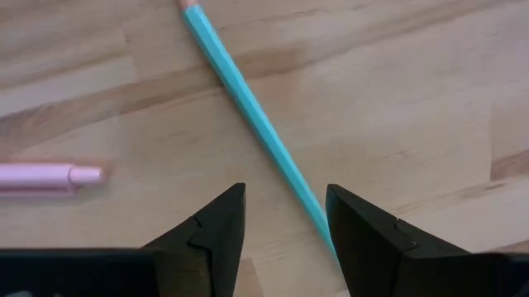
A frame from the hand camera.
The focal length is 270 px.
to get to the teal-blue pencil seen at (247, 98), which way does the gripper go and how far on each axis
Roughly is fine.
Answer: 17 mm left, 39 mm up and 9 mm forward.
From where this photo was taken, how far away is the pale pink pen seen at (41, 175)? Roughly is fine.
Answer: 103 mm.
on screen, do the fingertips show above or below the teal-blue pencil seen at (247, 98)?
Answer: Below.
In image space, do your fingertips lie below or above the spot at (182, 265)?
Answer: Above.
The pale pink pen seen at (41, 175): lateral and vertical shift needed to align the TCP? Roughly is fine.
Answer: 98 mm left and 11 mm up.
